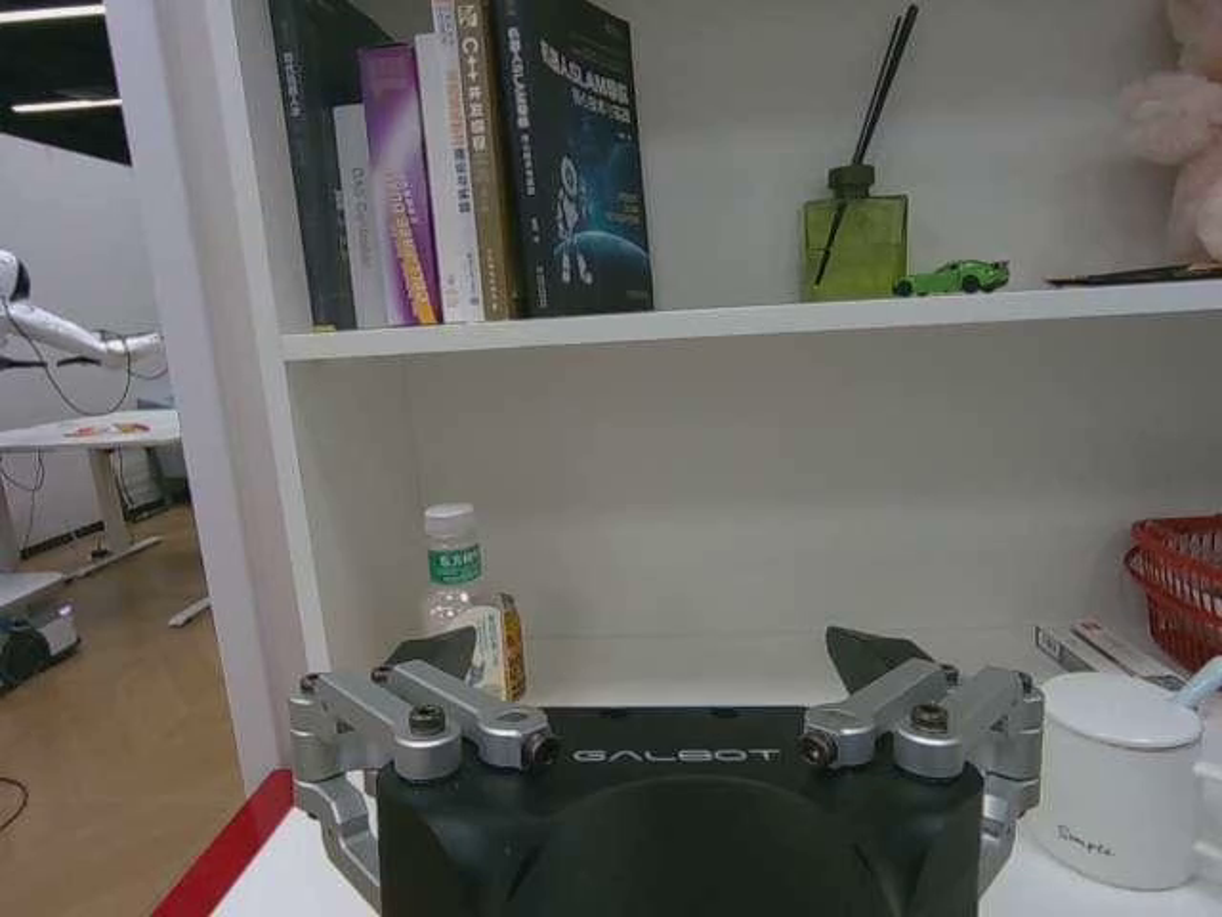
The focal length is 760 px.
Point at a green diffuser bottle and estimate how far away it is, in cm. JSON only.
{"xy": [854, 239], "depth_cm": 64.2}
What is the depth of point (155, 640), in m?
2.62
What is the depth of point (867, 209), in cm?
63.4
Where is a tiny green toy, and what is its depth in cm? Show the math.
Pixel: (953, 279)
Opposite edges: (897, 281), (1009, 274)
Size in pixels = sqrt((1009 - 897)^2 + (281 - 274)^2) = 112 px
True size: about 7.3 cm
Distance from the camera = focal length * true size / size in pixels = 760 * 7.3 / 112 = 49.5 cm
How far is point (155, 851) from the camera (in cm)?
156.1
